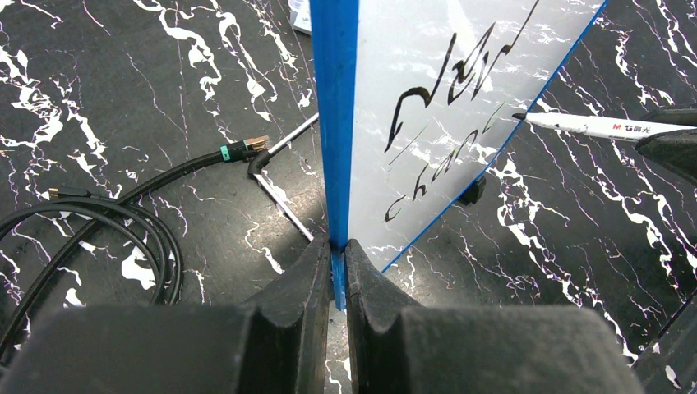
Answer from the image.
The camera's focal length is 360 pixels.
To extend this photo's scene beyond the white pen near column 596, row 126, continuing away from the gripper, should I add canvas on the right or left edge?
Options: left | right
right
If the white pen near column 596, row 126 were pushed to the left in the image, would it end up nearer the photo's centre?
Options: no | yes
yes
